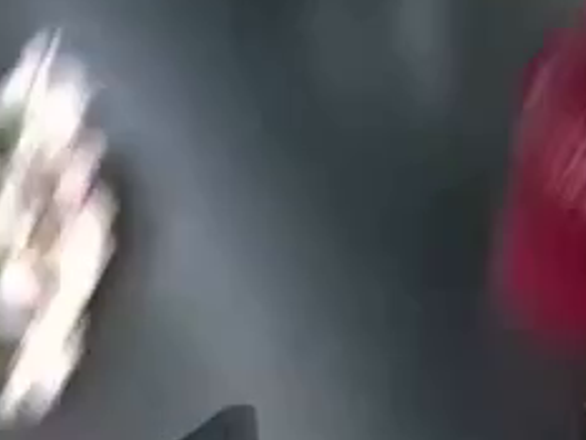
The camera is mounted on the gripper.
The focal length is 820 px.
Is point [345, 157] less than 10 cm from the camera?
No.

Range to point [403, 235]? Use a full sentence.
Point [403, 235] has a depth from the camera of 29.1 cm.

Can you tell me whether point [547, 76] or point [438, 252] is closer to the camera? Use a full sentence.
The nearer to the camera, of point [547, 76] and point [438, 252], is point [547, 76].

Report the depth value at point [458, 308]. Use a full sentence.
Point [458, 308] has a depth from the camera of 27.6 cm.

how far apart point [345, 157] and point [547, 76]
Use a full sentence.
The vector from point [345, 157] to point [547, 76] has a length of 11.3 cm.

How far into the scene is point [74, 116], counting from the camera? Use a full sentence.
The image puts point [74, 116] at a depth of 29.5 cm.

From the camera, how far is point [529, 426]? Use a full sentence.
The depth of point [529, 426] is 25.4 cm.

